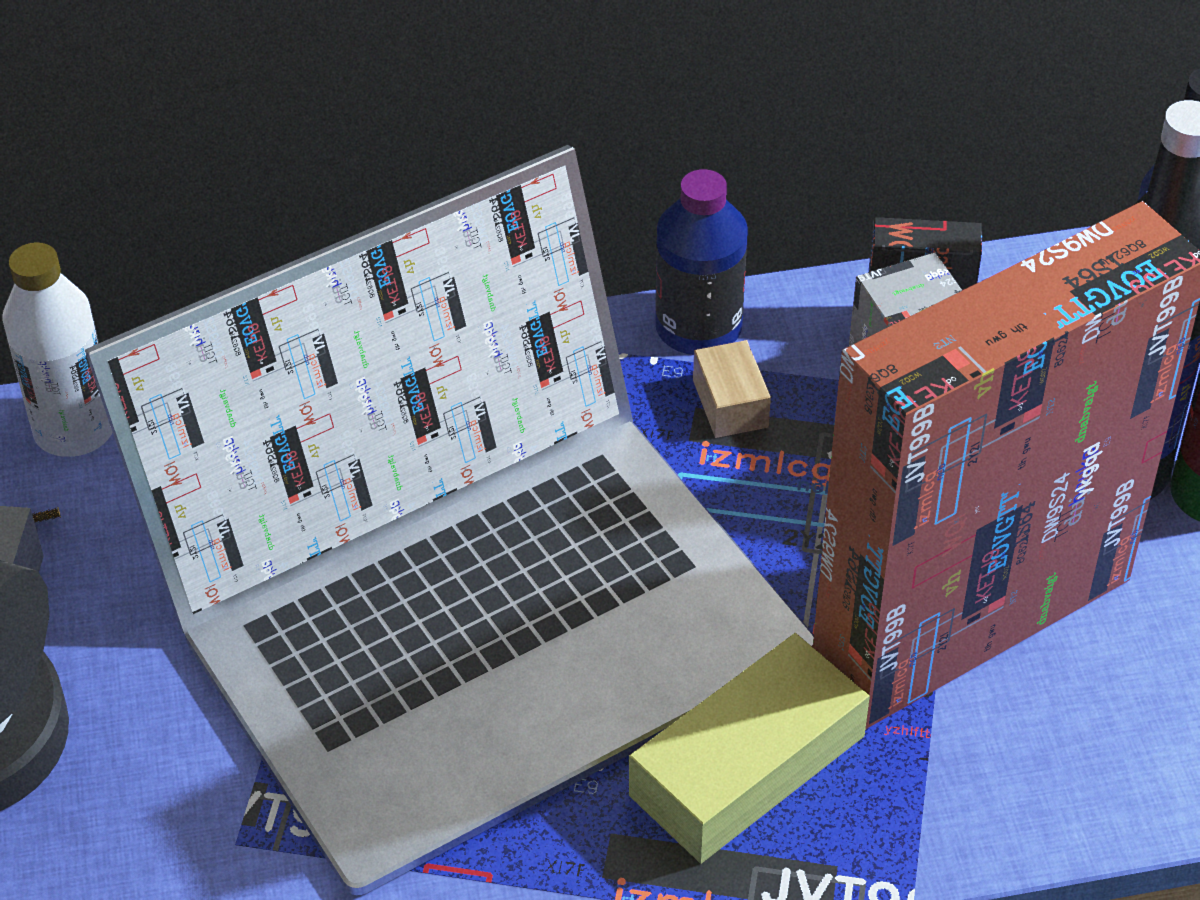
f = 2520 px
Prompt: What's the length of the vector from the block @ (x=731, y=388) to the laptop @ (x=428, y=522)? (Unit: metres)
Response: 0.22 metres

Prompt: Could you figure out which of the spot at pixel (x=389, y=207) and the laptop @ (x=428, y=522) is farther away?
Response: the spot at pixel (x=389, y=207)

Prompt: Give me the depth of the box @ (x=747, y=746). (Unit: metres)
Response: 1.47 metres

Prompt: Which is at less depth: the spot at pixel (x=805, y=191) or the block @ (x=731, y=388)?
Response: the block @ (x=731, y=388)

